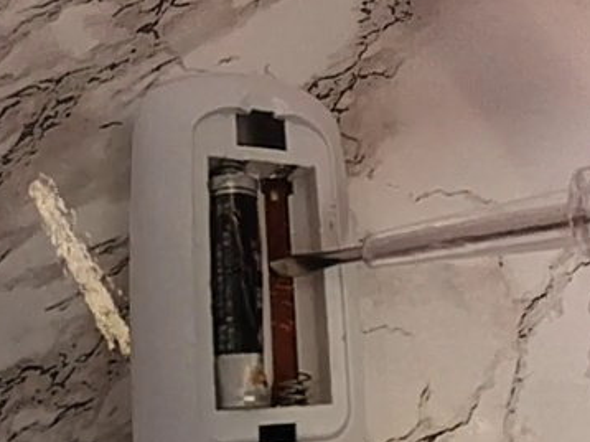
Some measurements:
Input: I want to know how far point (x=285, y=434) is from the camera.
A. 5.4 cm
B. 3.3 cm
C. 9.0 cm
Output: C. 9.0 cm
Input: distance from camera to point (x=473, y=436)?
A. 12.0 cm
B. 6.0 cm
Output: A. 12.0 cm
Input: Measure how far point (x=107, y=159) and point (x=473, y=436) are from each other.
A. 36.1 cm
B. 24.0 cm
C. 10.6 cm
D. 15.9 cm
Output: C. 10.6 cm
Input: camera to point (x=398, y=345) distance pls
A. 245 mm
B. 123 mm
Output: B. 123 mm
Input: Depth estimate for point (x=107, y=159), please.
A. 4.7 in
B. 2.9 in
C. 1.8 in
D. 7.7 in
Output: A. 4.7 in
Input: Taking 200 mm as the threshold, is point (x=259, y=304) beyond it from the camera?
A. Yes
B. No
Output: B. No
